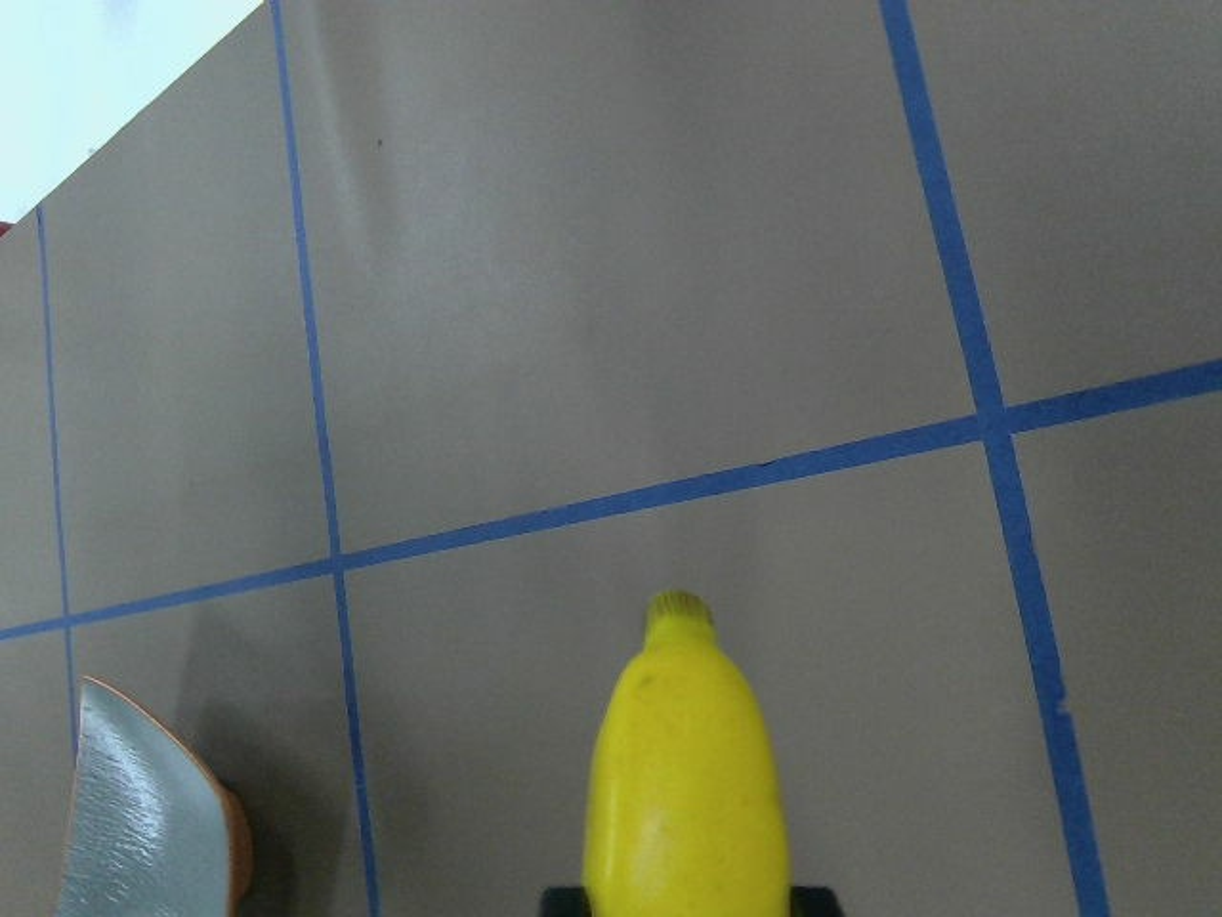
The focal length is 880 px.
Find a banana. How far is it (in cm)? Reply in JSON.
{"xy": [684, 822], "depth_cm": 14.7}
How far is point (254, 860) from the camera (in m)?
0.606
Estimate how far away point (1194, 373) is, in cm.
29.0
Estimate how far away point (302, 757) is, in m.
0.578
